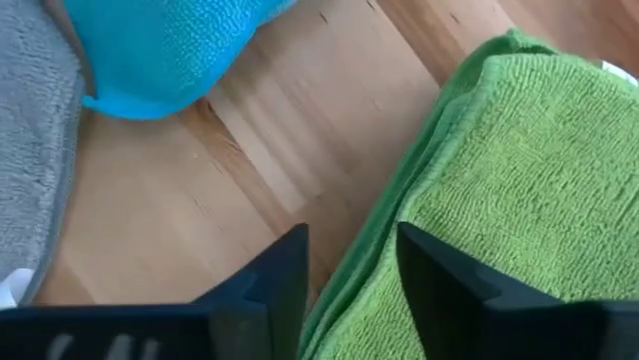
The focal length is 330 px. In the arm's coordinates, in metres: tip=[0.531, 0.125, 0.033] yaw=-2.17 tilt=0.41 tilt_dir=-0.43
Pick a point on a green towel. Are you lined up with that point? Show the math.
Green towel: at (515, 180)
Going straight down, the gripper lands at: (351, 226)
Gap right in the image ≈ 0.066 m
Gap up in the image ≈ 0.020 m
Image right, in the arm's axes = (cos(yaw), sin(yaw)) = (cos(-2.17), sin(-2.17)) = (-0.564, -0.826)
Image up, in the arm's axes = (-sin(yaw), cos(yaw)) = (0.826, -0.564)
Move = gap right × image right + gap up × image up = 0.066 × (-0.564, -0.826) + 0.020 × (0.826, -0.564) = (-0.021, -0.066) m
New position = tip + move = (0.531, 0.125) + (-0.021, -0.066) = (0.510, 0.059) m
Distance to move = √((-0.021)² + (-0.066)²) = 0.069 m
Lined up (within 0.02 m)? 0.069 ≥ 0.02, so no
